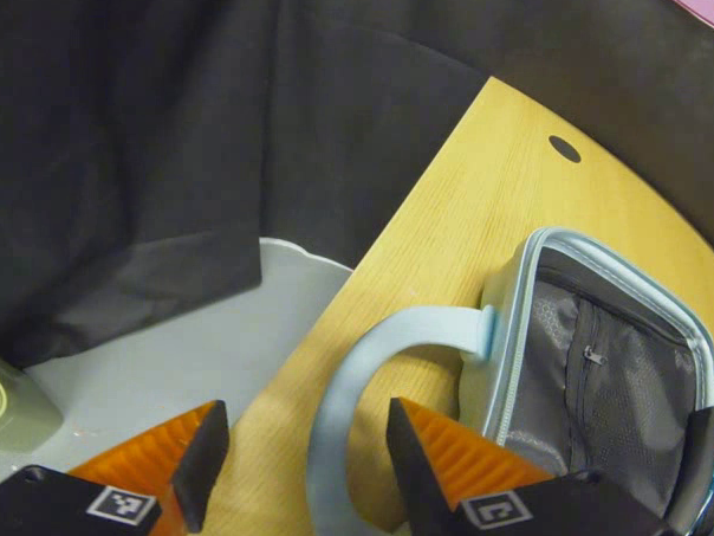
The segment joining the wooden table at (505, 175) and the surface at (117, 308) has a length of 67.0 centimeters.
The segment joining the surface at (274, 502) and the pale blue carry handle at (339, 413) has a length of 6.5 centimeters.
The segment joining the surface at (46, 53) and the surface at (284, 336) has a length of 69.5 centimeters.
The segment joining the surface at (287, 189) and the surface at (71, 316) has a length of 51.7 centimeters.
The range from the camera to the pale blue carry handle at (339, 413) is 14.9 centimeters.
